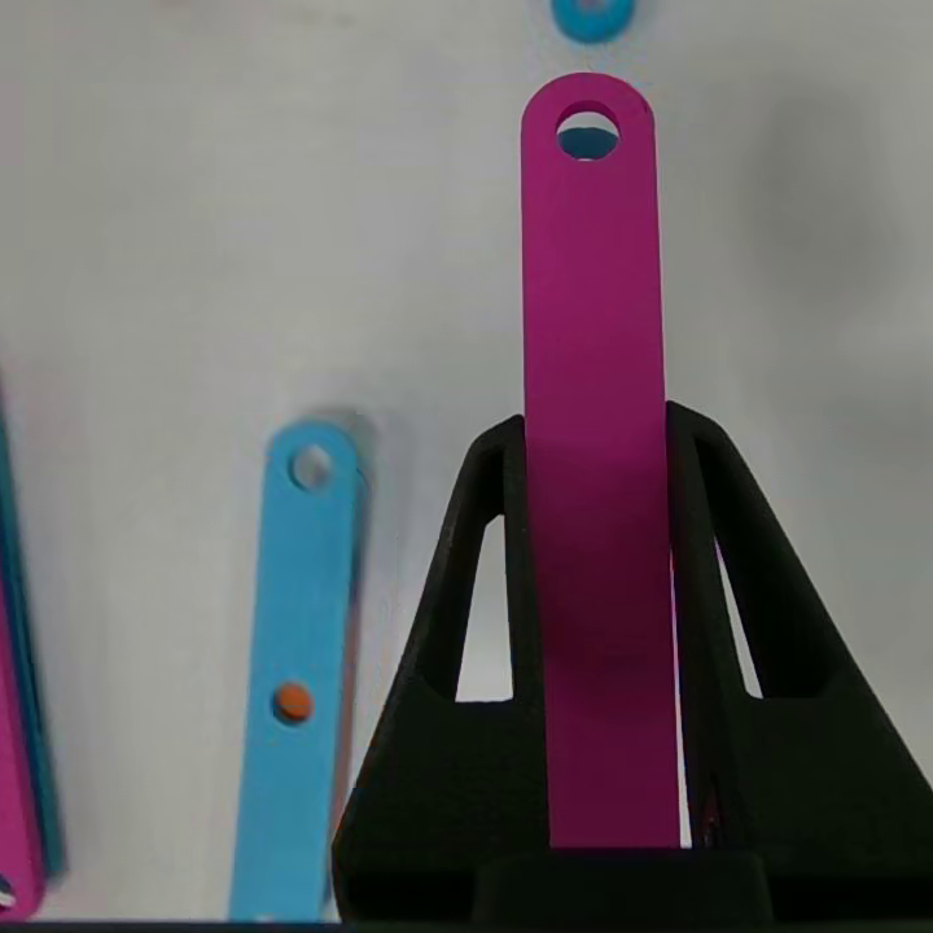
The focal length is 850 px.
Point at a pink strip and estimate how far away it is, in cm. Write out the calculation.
Pixel: (588, 259)
Edge pixels: (527, 464), (667, 458)
Size in pixels = sqrt((667 - 527)^2 + (464 - 458)^2) = 140 px
Real size ≈ 2.0 cm
Distance from the camera = focal length * real size / size in pixels = 850 * 2.0 / 140 = 12.1 cm
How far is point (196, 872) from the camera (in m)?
0.19
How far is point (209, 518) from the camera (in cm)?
19.0
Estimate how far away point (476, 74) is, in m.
0.18
